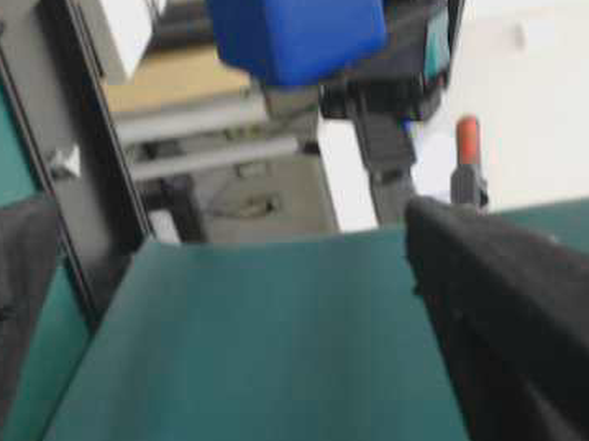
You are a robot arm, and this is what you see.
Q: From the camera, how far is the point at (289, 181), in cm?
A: It's about 213.4cm away.
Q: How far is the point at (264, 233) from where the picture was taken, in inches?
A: Approximately 86.7in.
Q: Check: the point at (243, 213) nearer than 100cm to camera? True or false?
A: false
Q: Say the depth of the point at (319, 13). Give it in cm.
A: Close to 28.7cm.
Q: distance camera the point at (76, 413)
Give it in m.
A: The camera is 0.761m from the point at (76, 413).
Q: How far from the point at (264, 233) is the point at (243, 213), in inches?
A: That's roughly 2.5in.
